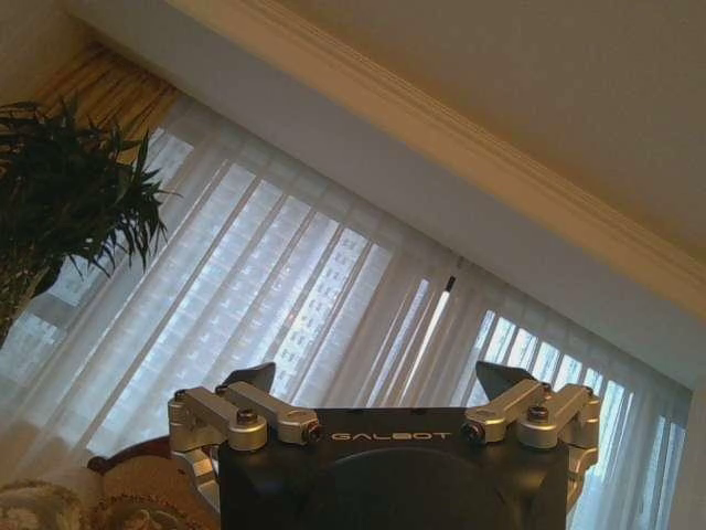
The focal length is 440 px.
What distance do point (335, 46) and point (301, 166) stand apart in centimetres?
89.8

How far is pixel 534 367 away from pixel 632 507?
41.34 inches

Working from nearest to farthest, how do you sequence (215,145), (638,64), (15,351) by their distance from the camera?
(638,64) → (15,351) → (215,145)

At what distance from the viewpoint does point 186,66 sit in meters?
2.031

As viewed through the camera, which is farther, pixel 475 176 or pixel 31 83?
pixel 31 83

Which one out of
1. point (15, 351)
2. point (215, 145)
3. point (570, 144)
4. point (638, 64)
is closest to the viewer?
point (638, 64)

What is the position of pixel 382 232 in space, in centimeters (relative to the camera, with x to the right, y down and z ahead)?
(17.0, -22.3, 259.6)

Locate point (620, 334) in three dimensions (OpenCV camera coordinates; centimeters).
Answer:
(144.0, 34.8, 231.5)

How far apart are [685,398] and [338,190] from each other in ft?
8.441

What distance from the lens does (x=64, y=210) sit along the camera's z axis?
1.477 meters

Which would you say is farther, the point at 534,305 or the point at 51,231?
the point at 534,305

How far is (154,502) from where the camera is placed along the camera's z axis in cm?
134.3

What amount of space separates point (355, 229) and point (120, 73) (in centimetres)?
150.9

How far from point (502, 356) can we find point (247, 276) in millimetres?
1548

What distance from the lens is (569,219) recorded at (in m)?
1.818

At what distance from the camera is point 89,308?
2.162 metres

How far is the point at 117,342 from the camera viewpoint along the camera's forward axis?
214.3 centimetres

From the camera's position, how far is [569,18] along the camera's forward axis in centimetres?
128.5

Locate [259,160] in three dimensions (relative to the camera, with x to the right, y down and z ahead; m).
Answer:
(-0.548, -0.634, 2.517)

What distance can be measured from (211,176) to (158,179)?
279mm

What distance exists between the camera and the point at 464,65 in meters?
1.593

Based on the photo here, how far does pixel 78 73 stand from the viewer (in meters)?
2.217
